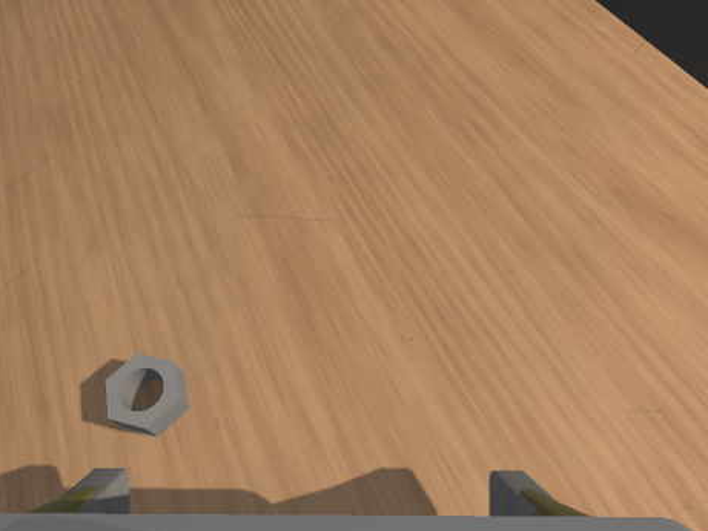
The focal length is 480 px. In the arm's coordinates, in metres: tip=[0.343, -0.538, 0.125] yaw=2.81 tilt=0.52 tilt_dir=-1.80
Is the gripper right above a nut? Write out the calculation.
Nut: at (134, 381)
Spot straight below the gripper: (314, 502)
Offset right in the image ≈ -0.068 m
Offset up in the image ≈ 0.042 m
Image right, in the arm's axes = (cos(yaw), sin(yaw)) = (cos(2.81), sin(2.81)) = (-0.946, 0.326)
Image up, in the arm's axes = (-sin(yaw), cos(yaw)) = (-0.326, -0.946)
Move = offset right × image right + offset up × image up = -0.068 × (-0.946, 0.326) + 0.042 × (-0.326, -0.946) = (0.051, -0.062) m
Goal = tip + move = (0.343, -0.538) + (0.051, -0.062) = (0.394, -0.600) m
Distance to move = √(0.051² + (-0.062)²) = 0.080 m
Lined up (within 0.02 m)? 0.080 ≥ 0.02, so no
